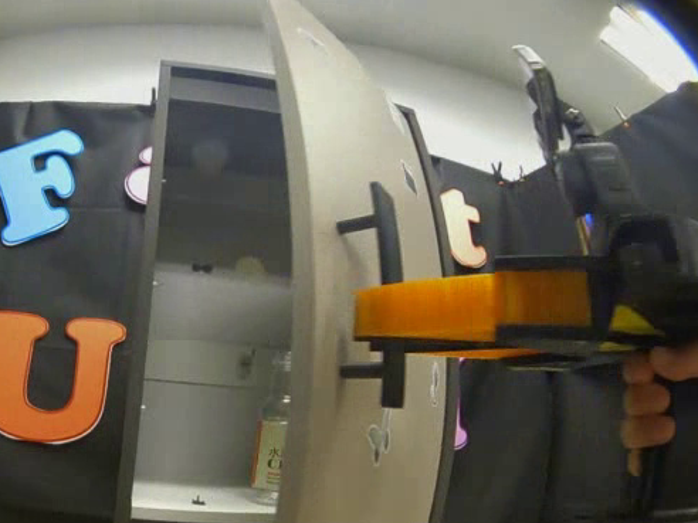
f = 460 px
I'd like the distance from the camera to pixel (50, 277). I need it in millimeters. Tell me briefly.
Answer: Seen from the camera, pixel (50, 277) lies at a depth of 774 millimeters.
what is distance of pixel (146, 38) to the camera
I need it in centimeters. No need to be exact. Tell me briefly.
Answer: Pixel (146, 38) is at a depth of 160 centimeters.
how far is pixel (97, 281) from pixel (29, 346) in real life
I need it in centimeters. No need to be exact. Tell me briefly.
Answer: Pixel (29, 346) and pixel (97, 281) sit about 21 centimeters from each other.
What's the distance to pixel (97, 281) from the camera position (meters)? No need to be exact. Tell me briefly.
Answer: Pixel (97, 281) lies at roughly 0.81 meters from the camera.
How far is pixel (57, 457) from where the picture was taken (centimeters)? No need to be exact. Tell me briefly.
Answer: Relative to the camera, pixel (57, 457) sits at a depth of 62 centimeters.
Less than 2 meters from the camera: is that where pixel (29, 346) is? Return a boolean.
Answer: True
